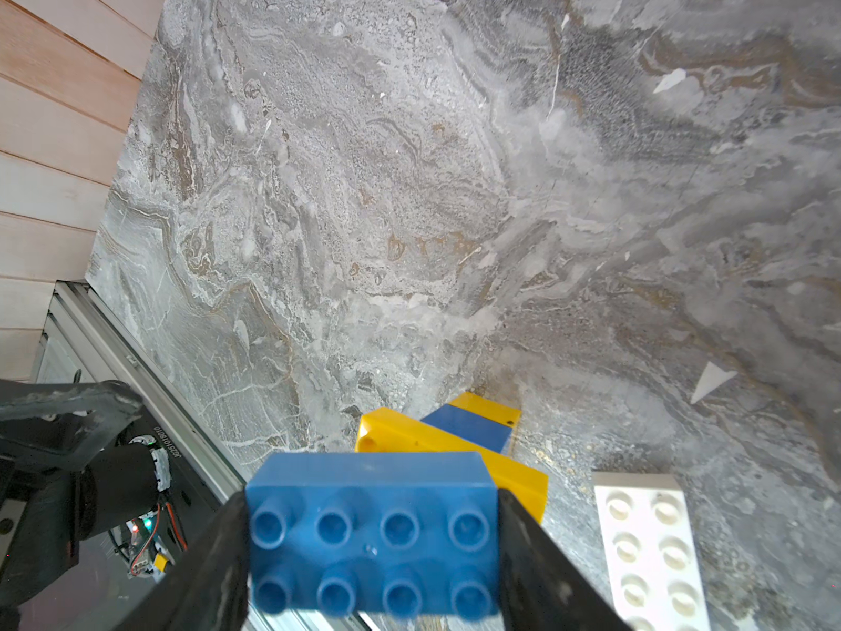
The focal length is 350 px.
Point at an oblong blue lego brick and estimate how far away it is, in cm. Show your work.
Position in the image: (437, 489)
Edges: (284, 537), (496, 535)
Size in pixels = √((496 - 284)² + (537 - 535)²) = 212 px
Physical size ≈ 4.9 cm
Distance from the camera = focal length · physical size / size in pixels = 350 · 4.9 / 212 = 8.1 cm
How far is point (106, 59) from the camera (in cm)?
40.8
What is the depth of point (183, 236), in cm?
34.8
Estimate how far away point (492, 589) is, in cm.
8.0
